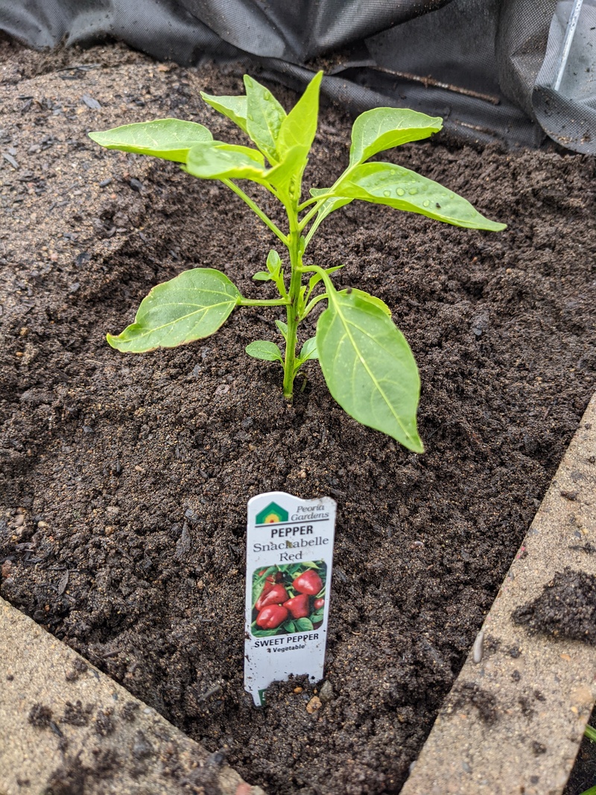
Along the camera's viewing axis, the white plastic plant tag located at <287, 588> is 0.361 m out.
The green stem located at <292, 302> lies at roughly 0.406 m from the camera.
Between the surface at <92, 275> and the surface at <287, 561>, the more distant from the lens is the surface at <92, 275>.
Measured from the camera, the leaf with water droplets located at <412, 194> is 0.363 m away.
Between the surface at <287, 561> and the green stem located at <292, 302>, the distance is 0.123 m.
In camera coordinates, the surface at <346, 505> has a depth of 0.435 m.
